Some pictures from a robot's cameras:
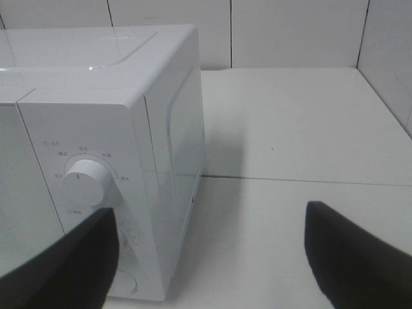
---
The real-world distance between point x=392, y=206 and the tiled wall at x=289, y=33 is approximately 581 mm.
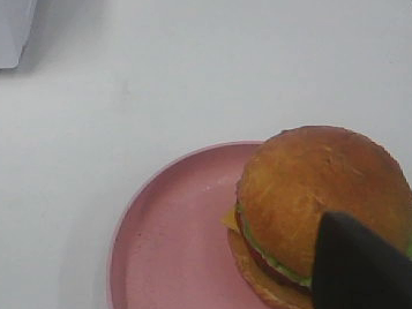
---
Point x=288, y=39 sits 570 mm from the camera.
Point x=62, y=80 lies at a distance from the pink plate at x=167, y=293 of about 234 mm.
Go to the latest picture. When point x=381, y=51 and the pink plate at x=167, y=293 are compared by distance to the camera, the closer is the pink plate at x=167, y=293.
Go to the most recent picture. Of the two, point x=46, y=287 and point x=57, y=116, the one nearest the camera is point x=46, y=287.
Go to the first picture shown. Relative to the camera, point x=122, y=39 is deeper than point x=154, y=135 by 103 mm.
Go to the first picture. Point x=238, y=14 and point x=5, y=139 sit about 737 mm from each other.
